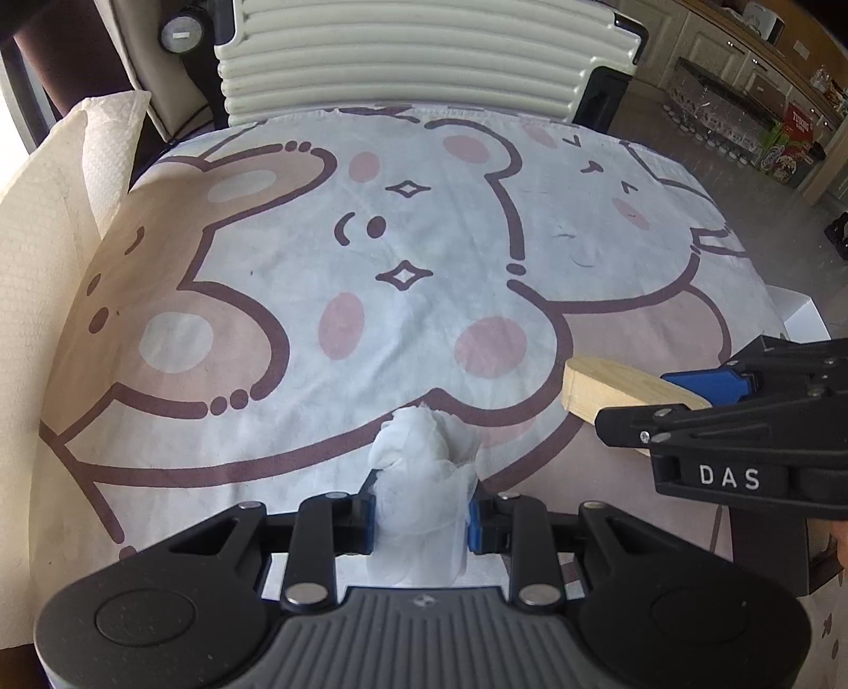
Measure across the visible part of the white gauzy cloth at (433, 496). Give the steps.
Real span: about 3.1 cm
Edges: (374, 495), (469, 498)
Span in pixels = sqrt((469 - 374)^2 + (498 - 495)^2) = 95 px
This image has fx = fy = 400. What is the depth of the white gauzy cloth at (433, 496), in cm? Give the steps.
Distance = focal length * real span / span in pixels = 400 * 3.1 / 95 = 13.1 cm
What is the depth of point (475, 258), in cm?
27.5
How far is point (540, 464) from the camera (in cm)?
21.5
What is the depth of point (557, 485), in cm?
21.0
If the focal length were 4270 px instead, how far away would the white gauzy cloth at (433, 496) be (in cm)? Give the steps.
Distance = focal length * real span / span in pixels = 4270 * 3.1 / 95 = 139.3 cm
